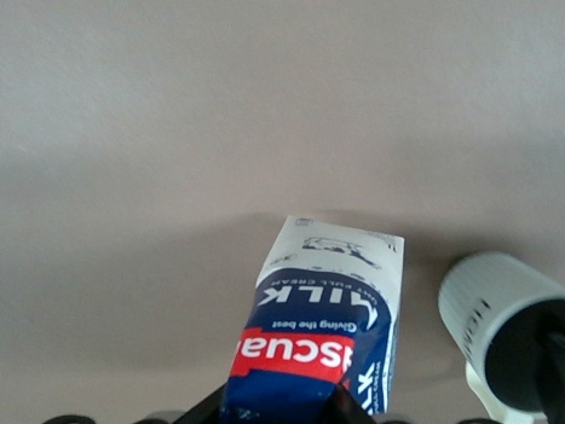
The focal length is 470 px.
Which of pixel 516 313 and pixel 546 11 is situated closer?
pixel 516 313

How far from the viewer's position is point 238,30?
1.078ft

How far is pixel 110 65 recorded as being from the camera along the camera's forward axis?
13.26 inches

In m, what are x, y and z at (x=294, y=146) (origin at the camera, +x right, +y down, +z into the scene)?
(0.009, -0.047, 0.342)

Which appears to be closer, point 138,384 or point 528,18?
point 528,18

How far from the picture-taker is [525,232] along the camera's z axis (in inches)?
13.67

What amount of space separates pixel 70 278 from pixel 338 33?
0.27m

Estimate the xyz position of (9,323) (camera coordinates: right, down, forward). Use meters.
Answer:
(-0.215, 0.088, 0.378)

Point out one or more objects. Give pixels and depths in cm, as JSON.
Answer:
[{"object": "carton", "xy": [329, 313], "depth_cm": 14.6}]

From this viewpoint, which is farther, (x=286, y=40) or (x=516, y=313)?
(x=286, y=40)

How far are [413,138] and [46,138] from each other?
0.26m

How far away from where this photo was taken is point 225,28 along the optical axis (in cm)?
32.9

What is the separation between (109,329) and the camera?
1.234 feet

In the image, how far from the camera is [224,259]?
0.36m

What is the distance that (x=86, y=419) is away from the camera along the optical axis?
10.9cm

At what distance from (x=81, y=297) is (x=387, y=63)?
29.0 centimetres

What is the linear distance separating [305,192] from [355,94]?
0.08m

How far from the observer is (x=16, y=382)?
389 millimetres
